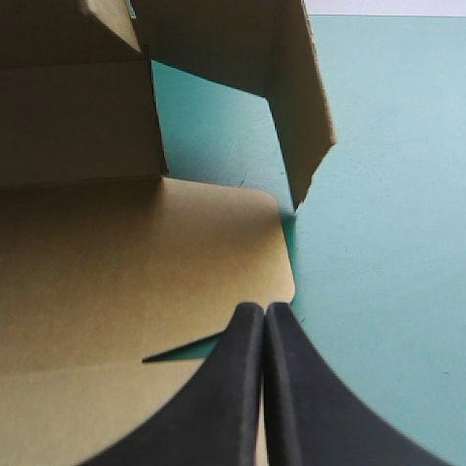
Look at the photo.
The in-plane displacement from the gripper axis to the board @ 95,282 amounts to 11 cm left and 9 cm down.
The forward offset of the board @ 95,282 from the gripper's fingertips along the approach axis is 18 cm.
